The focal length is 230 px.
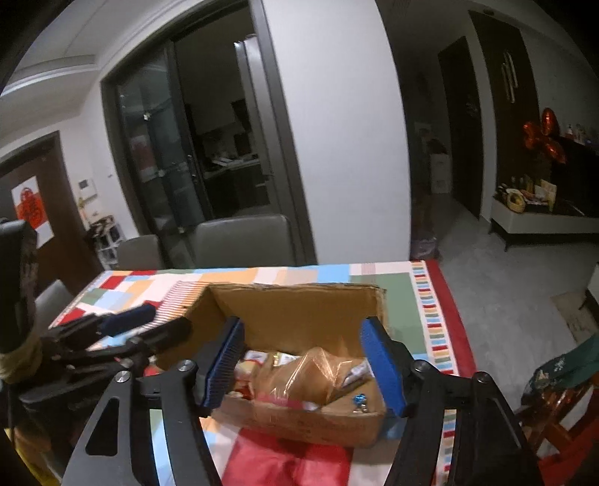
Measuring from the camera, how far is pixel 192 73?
2.465 metres

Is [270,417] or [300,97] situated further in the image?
[300,97]

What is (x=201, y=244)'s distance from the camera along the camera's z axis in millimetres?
735

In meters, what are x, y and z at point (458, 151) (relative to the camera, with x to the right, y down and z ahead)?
(2.006, -1.373, 2.251)

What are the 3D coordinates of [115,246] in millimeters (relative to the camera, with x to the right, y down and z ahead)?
(-1780, -107, 1653)

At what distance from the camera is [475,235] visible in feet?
5.941

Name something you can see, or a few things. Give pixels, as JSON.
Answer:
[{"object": "tiled floor", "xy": [505, 280]}, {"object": "wooden chair", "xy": [562, 411]}]

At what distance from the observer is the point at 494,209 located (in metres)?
1.610

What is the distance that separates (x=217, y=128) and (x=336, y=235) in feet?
9.951

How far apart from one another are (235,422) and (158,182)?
188.7cm

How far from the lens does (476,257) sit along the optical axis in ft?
5.059

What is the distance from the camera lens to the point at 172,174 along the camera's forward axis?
4.861 feet

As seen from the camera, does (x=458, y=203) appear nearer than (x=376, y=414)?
No

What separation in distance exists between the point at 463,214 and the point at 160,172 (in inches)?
122.81

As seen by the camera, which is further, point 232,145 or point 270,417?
point 232,145

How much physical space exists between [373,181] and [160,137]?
60.82 inches

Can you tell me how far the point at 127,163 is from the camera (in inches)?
57.71

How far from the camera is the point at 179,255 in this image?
1.907 meters
